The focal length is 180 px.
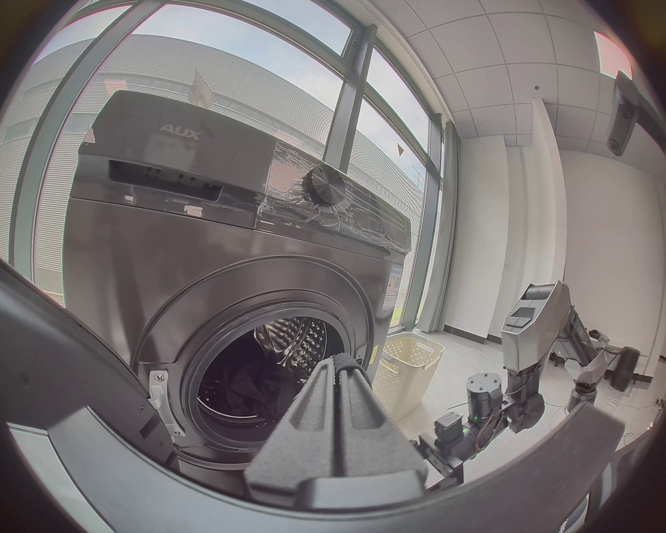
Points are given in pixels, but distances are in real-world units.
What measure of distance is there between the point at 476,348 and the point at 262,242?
2.447 m

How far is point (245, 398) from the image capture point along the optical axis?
0.323 metres

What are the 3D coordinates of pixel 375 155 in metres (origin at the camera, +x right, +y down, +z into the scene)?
(0.346, -0.883, 1.291)

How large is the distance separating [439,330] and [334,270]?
2494mm

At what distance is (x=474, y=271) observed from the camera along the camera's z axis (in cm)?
189.2

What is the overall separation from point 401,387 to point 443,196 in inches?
90.57

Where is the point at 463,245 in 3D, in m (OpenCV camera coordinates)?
(1.684, -0.267, 1.997)

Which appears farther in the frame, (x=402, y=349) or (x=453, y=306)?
(x=453, y=306)

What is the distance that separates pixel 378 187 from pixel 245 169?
139.6 centimetres

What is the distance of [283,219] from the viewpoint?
0.679 feet

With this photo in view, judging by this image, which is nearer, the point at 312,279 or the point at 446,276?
the point at 312,279

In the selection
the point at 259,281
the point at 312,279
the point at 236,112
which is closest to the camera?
the point at 259,281

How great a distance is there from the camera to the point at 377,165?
1323 mm

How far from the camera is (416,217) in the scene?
6.183 ft

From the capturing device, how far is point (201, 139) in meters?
0.130

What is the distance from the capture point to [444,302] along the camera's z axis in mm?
2126

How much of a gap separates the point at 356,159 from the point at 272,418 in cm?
141.3

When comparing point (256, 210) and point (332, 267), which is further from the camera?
point (332, 267)

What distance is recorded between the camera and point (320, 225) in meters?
0.243

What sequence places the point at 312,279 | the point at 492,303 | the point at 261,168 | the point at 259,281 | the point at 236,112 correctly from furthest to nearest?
the point at 492,303 > the point at 236,112 > the point at 312,279 > the point at 259,281 > the point at 261,168

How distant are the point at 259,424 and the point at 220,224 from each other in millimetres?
417

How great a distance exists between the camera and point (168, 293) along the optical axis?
0.462 ft

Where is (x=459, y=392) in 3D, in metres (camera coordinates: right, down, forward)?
(0.816, 0.817, 0.856)
